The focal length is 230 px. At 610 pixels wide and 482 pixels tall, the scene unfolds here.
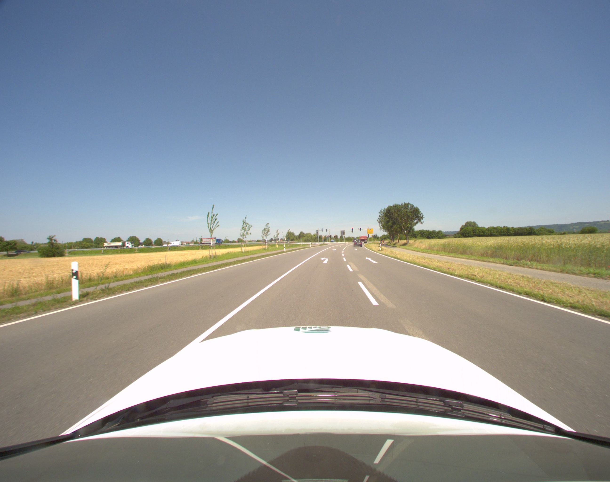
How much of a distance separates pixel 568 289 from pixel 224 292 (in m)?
10.1

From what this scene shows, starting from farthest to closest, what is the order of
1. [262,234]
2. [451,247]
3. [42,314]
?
[262,234] > [451,247] > [42,314]

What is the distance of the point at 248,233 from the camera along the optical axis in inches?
1460

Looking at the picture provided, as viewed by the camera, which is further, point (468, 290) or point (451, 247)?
point (451, 247)

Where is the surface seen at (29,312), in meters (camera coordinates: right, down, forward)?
(-6.26, 1.60, 5.11)

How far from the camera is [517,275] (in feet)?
30.0

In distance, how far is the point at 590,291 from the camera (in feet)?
20.6

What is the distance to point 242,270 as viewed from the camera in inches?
473

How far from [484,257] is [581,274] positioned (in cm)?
758

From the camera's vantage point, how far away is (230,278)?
31.0 ft

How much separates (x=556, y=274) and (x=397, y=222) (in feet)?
129

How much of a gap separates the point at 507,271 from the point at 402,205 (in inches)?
1501

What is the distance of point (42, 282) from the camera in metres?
11.2

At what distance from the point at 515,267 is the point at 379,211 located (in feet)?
220

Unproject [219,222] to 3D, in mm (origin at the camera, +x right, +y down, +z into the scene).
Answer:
(-10686, -2049, 27047)

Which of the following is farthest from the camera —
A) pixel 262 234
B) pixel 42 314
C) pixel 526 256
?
pixel 262 234

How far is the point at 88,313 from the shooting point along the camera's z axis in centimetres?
496

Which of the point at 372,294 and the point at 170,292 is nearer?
the point at 372,294

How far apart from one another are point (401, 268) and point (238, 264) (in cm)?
1032

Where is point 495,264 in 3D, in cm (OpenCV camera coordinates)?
(1154, 152, 1410)

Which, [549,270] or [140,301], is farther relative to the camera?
[549,270]

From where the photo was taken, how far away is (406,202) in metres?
49.0

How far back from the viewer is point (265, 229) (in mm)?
46427
